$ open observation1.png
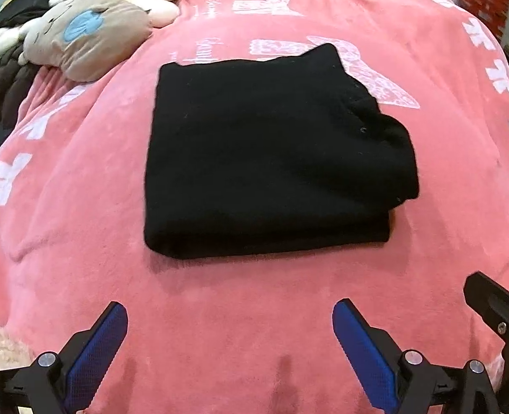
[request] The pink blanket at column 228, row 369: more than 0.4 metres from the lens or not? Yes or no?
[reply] no
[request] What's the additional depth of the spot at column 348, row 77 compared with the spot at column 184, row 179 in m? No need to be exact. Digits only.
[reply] 0.04
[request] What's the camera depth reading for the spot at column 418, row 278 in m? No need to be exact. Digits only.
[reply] 0.17
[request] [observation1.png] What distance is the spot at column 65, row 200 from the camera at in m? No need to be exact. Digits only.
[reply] 0.23
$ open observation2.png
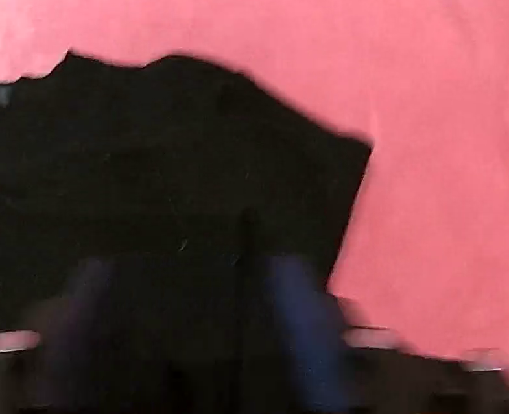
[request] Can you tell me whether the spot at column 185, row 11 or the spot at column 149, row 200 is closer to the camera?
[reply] spot at column 149, row 200
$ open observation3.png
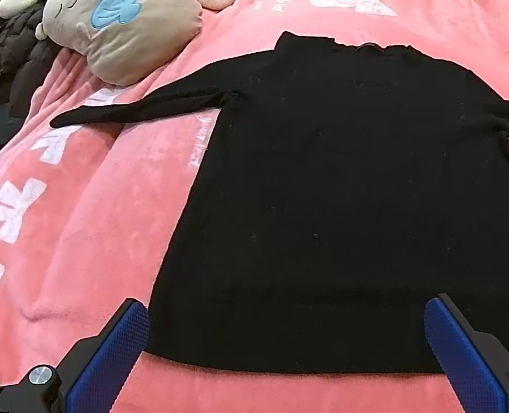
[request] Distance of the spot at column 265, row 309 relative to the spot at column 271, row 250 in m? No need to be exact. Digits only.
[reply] 0.05
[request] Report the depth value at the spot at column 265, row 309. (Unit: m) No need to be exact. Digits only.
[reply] 0.27
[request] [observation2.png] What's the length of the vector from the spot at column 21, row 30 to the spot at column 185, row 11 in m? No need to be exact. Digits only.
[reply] 0.14
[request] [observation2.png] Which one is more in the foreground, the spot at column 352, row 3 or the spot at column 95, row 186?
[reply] spot at column 95, row 186
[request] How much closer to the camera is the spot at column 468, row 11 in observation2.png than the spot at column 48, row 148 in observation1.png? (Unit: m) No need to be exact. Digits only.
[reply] 0.12
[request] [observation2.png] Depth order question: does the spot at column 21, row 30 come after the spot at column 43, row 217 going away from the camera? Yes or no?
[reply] yes
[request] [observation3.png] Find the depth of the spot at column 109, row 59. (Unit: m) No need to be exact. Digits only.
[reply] 0.60
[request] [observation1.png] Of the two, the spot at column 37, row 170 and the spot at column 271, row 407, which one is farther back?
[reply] spot at column 37, row 170
